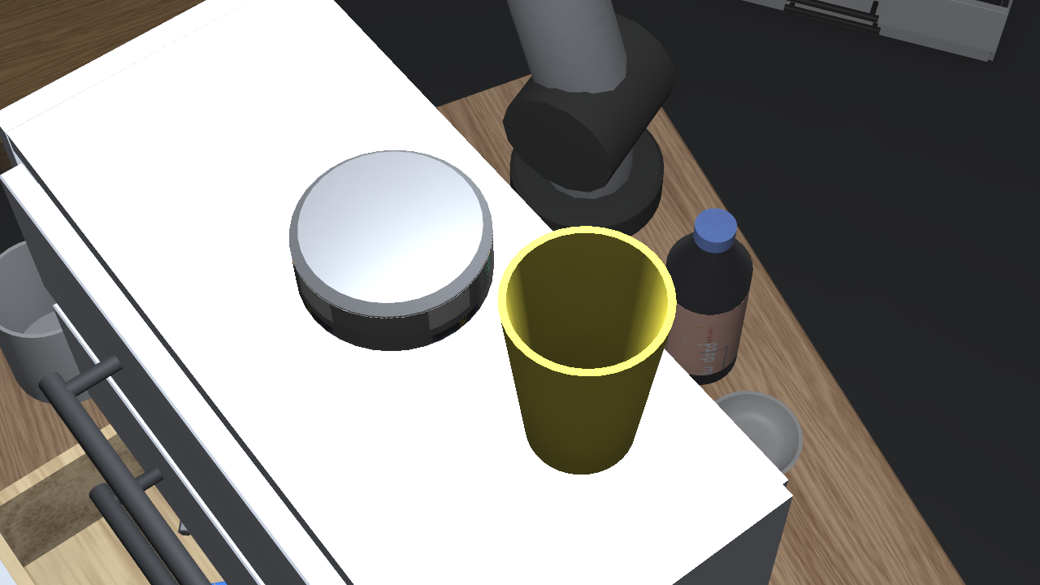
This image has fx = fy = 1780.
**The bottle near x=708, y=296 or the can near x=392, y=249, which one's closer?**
can

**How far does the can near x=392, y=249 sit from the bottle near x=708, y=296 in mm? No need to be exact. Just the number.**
585

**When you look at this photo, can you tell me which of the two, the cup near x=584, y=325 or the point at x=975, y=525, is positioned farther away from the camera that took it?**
point at x=975, y=525

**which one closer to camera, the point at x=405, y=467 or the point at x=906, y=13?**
point at x=405, y=467

